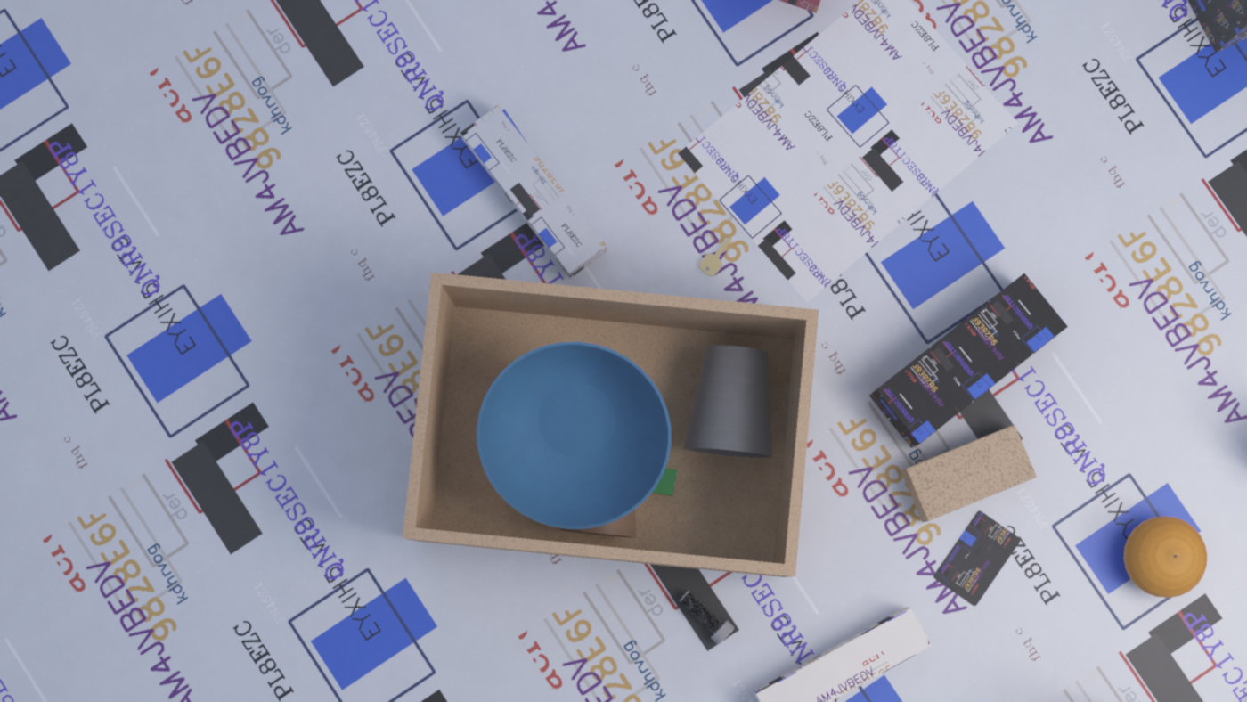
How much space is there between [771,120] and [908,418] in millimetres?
355

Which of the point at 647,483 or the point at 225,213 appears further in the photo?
the point at 225,213

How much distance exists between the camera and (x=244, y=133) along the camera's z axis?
2288mm

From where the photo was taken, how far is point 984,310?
7.209 ft

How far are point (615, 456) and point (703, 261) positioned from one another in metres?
0.242

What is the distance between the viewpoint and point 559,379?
215.5 centimetres

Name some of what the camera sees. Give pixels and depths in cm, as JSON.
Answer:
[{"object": "box", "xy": [850, 662], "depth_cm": 218.6}]

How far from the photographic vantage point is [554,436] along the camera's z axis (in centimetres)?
217.1

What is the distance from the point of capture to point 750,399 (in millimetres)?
2172

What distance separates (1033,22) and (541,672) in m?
0.864

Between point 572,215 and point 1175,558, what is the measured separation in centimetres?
70.6

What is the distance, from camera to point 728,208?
227.7 centimetres

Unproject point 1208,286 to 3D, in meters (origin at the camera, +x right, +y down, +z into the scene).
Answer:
(0.617, -0.068, 2.267)

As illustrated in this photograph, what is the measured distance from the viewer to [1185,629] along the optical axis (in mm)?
2229

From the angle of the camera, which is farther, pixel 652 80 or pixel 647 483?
pixel 652 80

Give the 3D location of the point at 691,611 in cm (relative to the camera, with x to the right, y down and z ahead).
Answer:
(7.1, 27.1, 223.2)

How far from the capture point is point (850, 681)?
85.98 inches

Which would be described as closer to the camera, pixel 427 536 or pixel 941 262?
pixel 427 536
